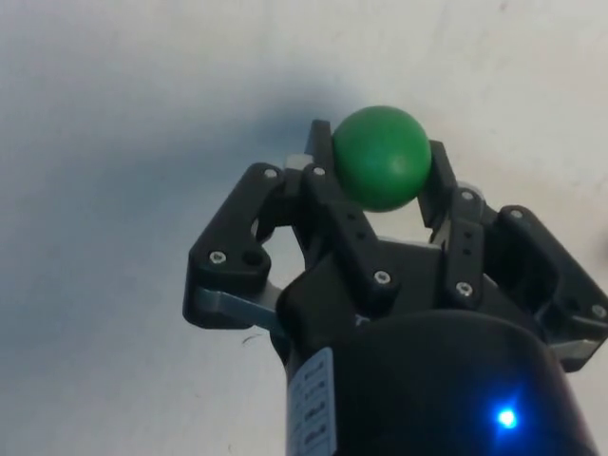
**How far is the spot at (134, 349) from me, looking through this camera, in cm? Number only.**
39.1

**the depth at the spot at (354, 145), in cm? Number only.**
20.9

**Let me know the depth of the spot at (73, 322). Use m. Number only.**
0.370

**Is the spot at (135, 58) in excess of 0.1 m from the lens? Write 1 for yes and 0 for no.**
1

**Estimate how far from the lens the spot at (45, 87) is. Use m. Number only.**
0.275

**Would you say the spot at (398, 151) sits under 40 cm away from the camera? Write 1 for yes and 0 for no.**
1

